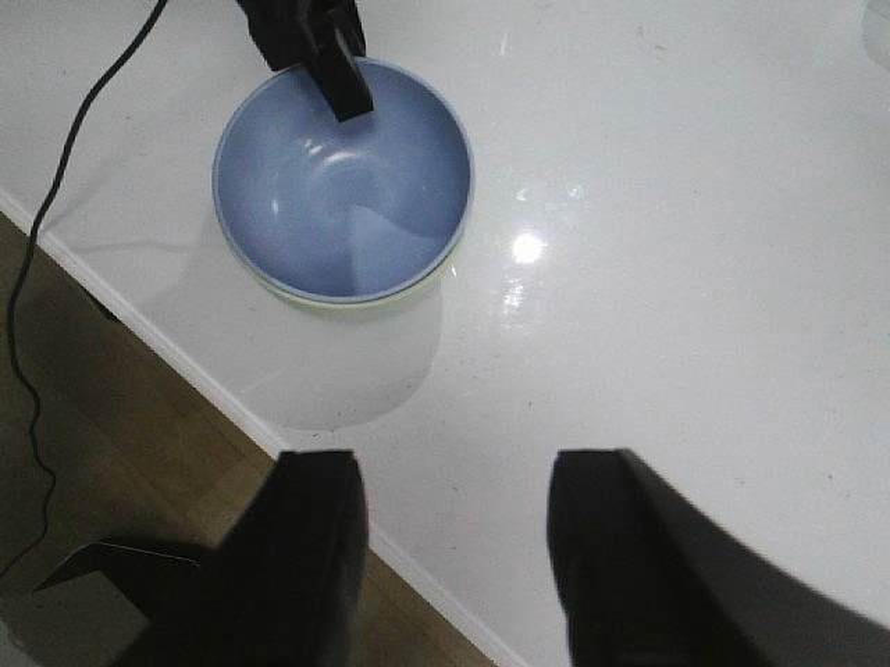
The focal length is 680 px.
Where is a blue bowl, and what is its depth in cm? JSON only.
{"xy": [341, 214], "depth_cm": 40.9}
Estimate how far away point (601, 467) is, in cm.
10.1
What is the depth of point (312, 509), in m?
0.091
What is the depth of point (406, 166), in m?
0.408
